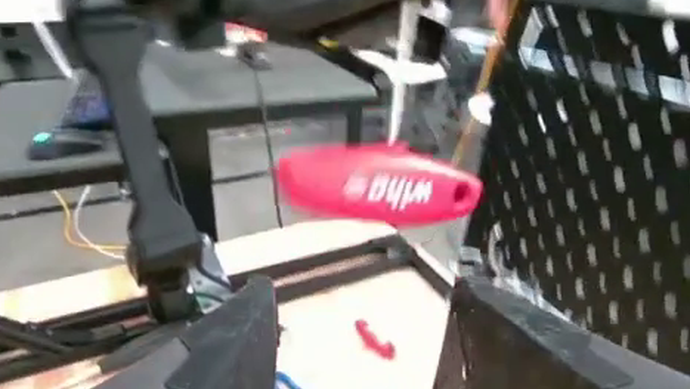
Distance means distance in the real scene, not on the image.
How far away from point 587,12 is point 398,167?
0.190 metres

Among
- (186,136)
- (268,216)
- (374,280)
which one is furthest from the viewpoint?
(268,216)

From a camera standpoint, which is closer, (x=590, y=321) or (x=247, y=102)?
(x=590, y=321)

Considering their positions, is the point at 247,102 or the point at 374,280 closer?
the point at 374,280

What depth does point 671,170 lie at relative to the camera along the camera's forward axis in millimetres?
246

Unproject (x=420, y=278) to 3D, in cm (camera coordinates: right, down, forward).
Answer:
(11.7, 13.2, 74.6)

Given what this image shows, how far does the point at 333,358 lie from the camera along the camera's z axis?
1.944 ft

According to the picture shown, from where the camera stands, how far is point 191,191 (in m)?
0.933

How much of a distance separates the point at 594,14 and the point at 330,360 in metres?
0.469

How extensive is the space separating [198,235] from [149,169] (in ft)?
0.321

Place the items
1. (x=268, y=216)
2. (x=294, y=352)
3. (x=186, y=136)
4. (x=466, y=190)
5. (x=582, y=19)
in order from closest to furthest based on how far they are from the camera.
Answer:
1. (x=466, y=190)
2. (x=582, y=19)
3. (x=294, y=352)
4. (x=186, y=136)
5. (x=268, y=216)

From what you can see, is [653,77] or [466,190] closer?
[466,190]

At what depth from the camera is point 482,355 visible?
0.292ft

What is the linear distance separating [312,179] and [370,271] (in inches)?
24.28

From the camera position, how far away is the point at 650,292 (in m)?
0.264

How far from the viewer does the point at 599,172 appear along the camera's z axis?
28.4 centimetres

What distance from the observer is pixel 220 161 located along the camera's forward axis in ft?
10.127

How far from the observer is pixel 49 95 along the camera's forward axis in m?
1.156

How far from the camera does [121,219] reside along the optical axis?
2.231 metres

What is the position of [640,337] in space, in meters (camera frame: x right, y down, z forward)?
(0.167, 0.081, 0.273)

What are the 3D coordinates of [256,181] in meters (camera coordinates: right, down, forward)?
(-0.536, -0.079, 2.860)

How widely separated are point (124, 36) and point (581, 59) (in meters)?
0.446

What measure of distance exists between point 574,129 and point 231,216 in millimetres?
2303
